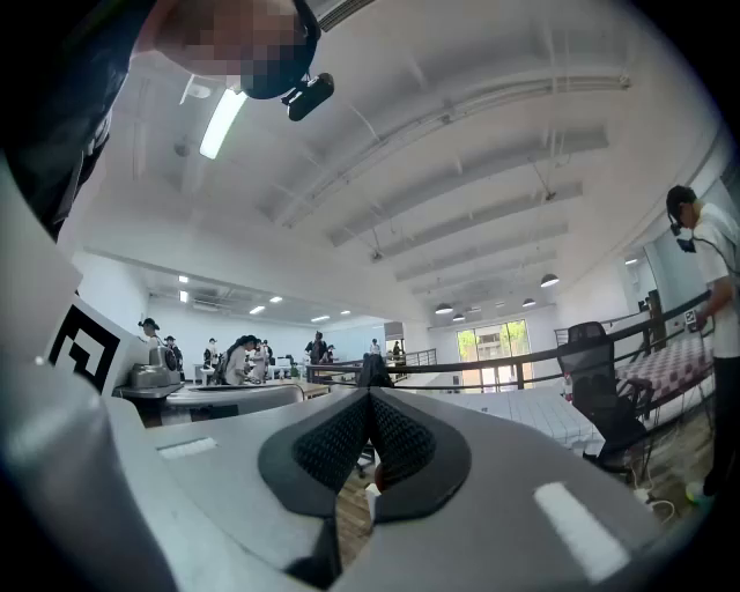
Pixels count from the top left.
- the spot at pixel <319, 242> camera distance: 133.7 inches
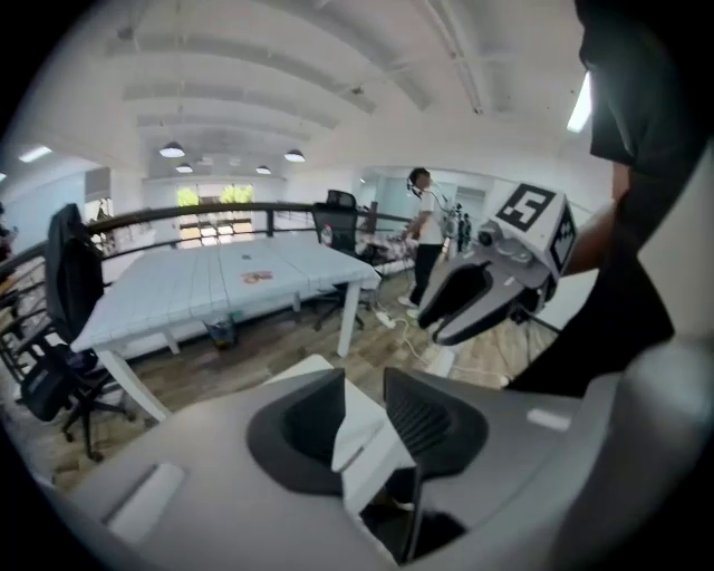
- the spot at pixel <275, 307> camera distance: 59.8 inches
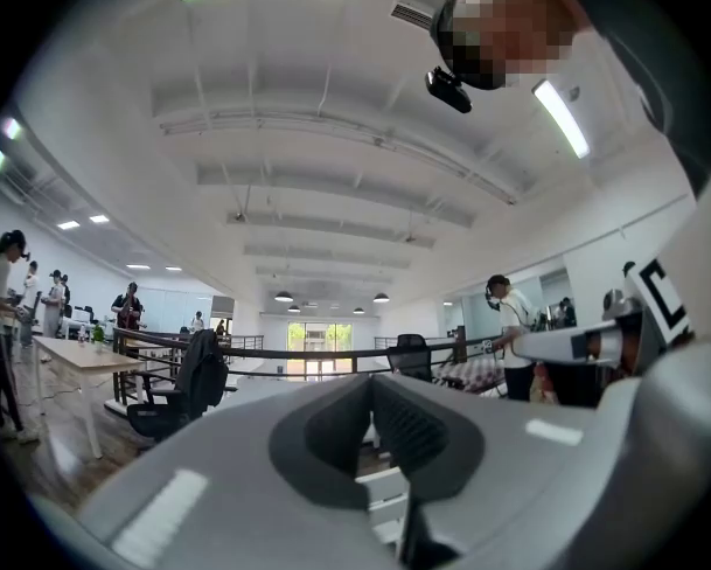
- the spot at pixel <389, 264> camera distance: 215.8 inches
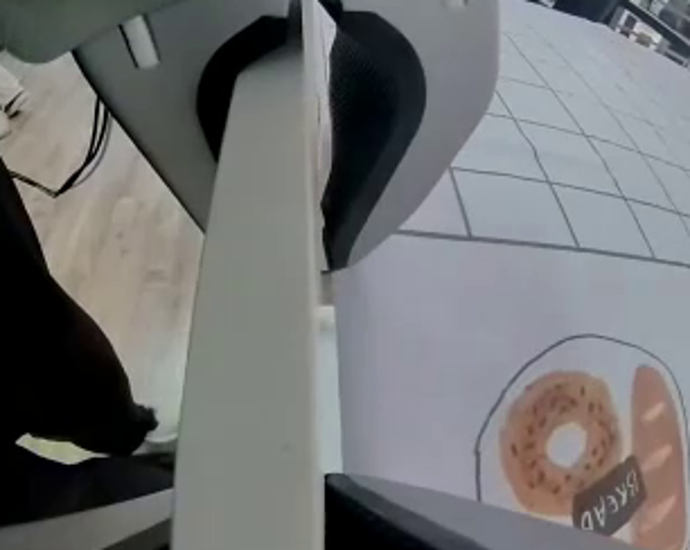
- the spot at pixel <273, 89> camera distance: 3.6 inches
